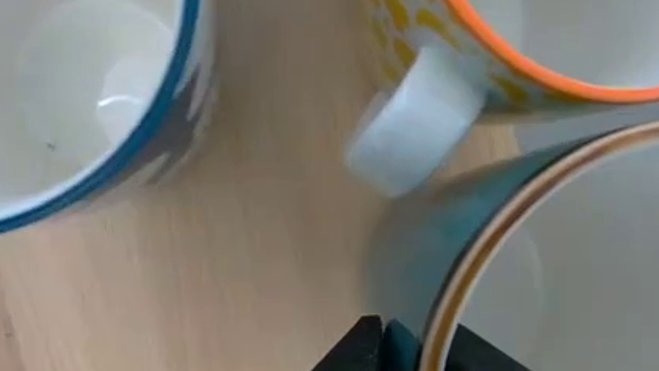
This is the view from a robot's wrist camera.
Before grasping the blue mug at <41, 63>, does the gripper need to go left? Yep.
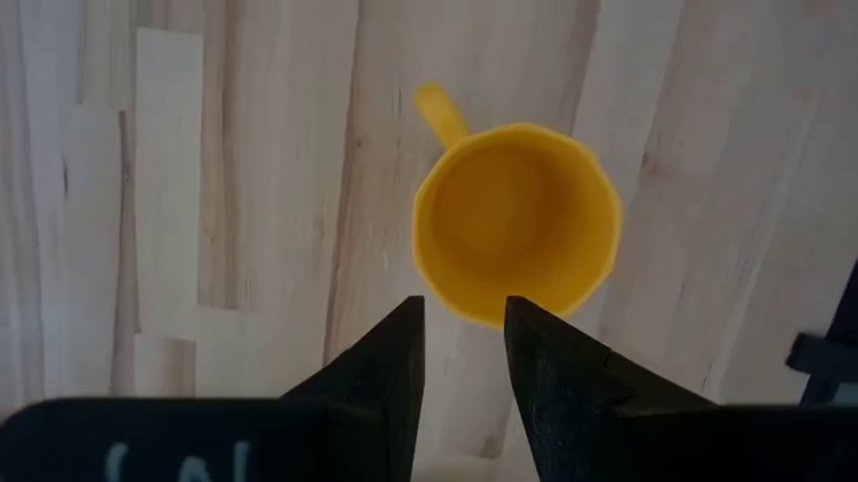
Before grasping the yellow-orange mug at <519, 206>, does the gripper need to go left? Nope.
